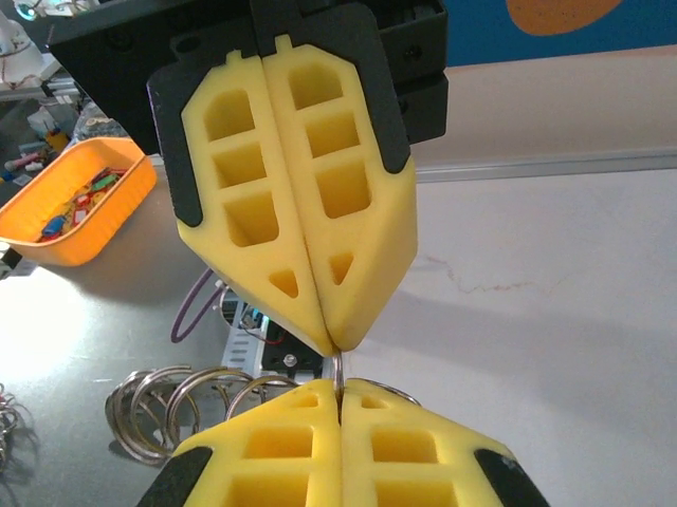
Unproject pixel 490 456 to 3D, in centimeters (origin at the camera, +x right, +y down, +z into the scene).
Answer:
(2.3, 3.1, 6.2)

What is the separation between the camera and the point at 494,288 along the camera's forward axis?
49.7 centimetres

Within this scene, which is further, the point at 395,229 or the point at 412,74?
the point at 412,74

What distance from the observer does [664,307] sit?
0.45 m

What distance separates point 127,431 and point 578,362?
1.533ft

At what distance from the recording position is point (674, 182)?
570 mm

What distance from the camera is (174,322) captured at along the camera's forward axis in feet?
1.71

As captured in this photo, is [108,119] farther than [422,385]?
Yes

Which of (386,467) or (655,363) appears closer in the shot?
(386,467)

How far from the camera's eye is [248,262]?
3.28 inches

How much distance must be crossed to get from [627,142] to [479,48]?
1.031 feet

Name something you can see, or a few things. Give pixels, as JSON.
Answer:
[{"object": "thin wire", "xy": [335, 369]}]

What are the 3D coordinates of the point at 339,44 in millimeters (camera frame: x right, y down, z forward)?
(1, -46, 90)

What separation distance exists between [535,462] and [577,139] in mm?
533

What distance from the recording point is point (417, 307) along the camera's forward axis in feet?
1.62

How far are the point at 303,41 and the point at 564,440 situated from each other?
1.390 ft

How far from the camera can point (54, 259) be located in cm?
58.5

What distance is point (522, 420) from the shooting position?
39.7cm
